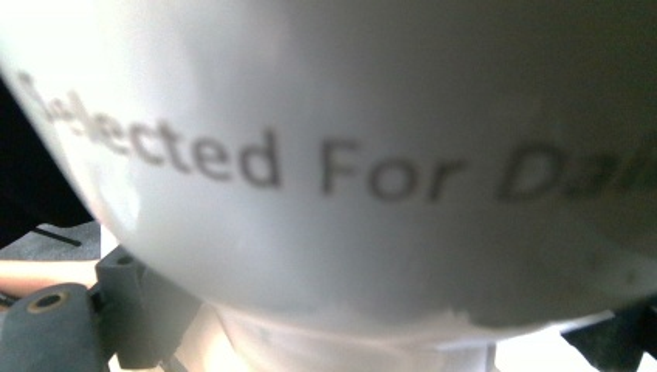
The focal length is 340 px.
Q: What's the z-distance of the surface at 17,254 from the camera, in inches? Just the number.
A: 58.9
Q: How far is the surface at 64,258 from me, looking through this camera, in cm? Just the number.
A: 151.4
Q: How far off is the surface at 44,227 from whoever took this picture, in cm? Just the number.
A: 150.7
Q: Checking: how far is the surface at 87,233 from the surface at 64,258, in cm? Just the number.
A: 13.6
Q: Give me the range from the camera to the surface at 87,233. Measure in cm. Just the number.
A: 156.7
